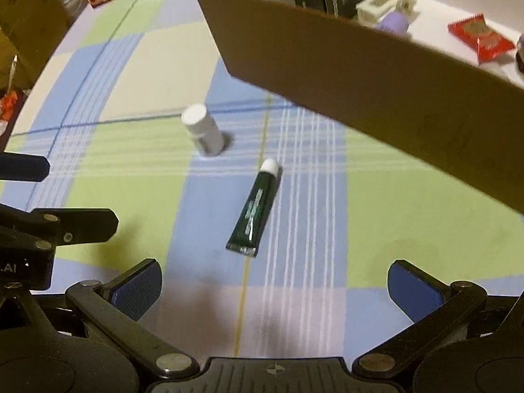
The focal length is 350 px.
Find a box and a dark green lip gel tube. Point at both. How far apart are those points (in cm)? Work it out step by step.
Box: pixel (521, 142), depth ≈ 17.8 cm
Dark green lip gel tube: pixel (248, 230), depth ≈ 26.4 cm
Difference in the image plane ≈ 18.7 cm
Depth difference = 26.4 − 17.8 = 8.6 cm
Straight-line distance = √(difference in the image plane² + depth difference²) = √(18.7² + 8.6²) = 20.6 cm
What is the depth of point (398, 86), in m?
0.220
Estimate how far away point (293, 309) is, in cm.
23.4
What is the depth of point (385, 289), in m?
0.228
